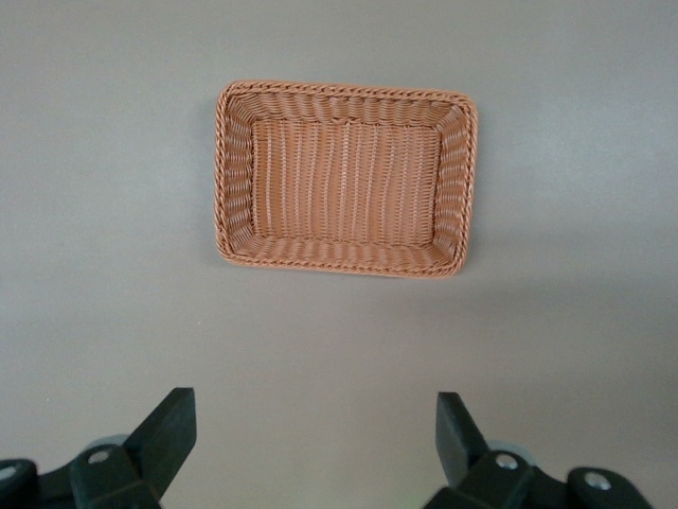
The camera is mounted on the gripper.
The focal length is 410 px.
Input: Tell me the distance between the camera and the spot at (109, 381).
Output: It's about 66.6cm away.
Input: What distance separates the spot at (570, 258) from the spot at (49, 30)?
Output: My estimate is 83.3cm.
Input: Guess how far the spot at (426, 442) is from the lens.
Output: Roughly 66.2cm from the viewpoint.
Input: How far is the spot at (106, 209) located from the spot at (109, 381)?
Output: Roughly 27.9cm in a straight line.
